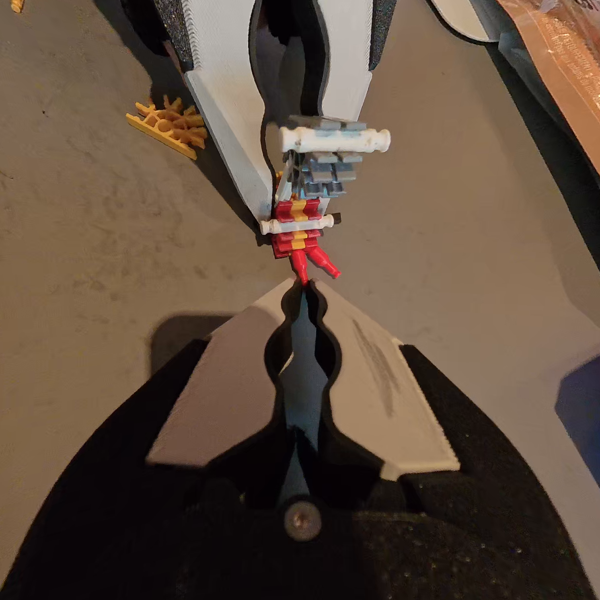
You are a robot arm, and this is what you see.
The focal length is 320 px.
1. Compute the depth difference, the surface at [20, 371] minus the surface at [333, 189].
The surface at [20, 371] sits 0.9 inches further back.
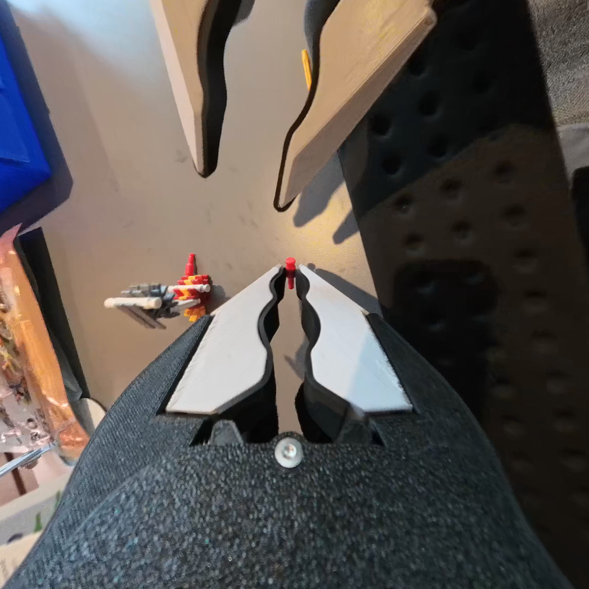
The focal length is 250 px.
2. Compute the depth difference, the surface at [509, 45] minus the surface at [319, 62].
The surface at [509, 45] sits 2.0 inches further back.
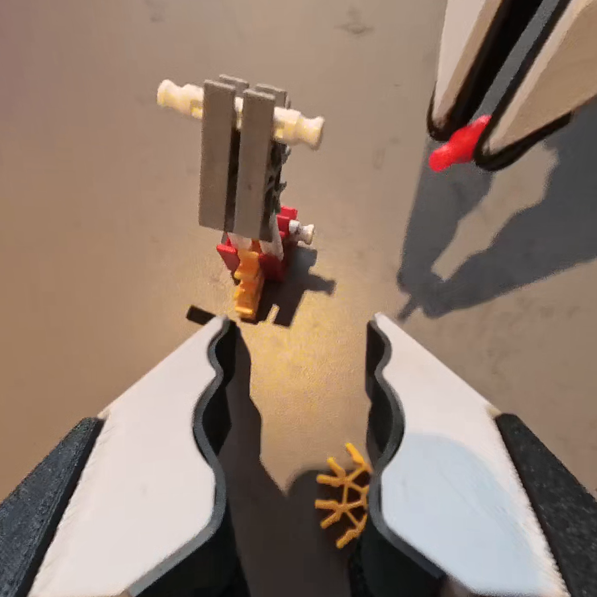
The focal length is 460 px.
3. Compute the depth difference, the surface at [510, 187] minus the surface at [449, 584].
The surface at [510, 187] sits 4.4 inches further back.
